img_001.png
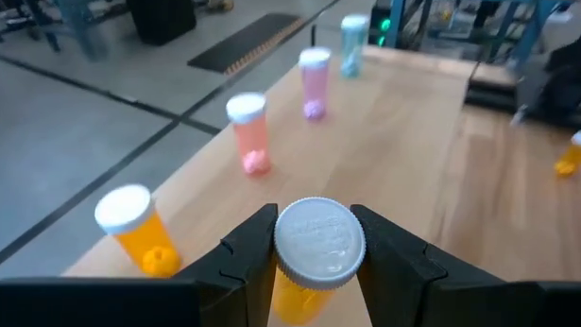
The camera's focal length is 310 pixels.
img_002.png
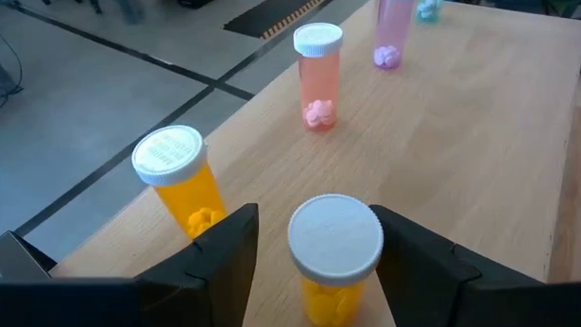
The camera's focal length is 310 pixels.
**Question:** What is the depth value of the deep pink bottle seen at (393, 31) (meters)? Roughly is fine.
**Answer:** 0.2

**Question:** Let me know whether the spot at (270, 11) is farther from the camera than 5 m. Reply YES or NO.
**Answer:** NO.

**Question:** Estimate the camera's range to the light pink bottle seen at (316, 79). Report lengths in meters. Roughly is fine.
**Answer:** 0.2

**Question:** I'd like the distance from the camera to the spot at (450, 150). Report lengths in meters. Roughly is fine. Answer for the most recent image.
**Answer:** 0.2

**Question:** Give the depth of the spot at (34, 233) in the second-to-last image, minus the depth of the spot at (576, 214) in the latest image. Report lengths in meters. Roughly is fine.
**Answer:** 1.1

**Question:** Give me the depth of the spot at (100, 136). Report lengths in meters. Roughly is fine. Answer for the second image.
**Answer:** 1.7

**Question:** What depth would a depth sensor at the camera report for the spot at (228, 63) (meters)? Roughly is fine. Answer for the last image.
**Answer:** 2.1

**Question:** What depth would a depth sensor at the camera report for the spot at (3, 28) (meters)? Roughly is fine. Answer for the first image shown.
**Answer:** 3.2

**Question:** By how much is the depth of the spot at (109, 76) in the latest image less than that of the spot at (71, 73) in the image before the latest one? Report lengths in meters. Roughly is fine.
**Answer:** 0.4

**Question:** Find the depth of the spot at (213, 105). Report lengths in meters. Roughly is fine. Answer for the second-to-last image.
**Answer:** 2.1

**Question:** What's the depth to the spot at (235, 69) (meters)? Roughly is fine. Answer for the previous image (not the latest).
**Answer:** 2.5

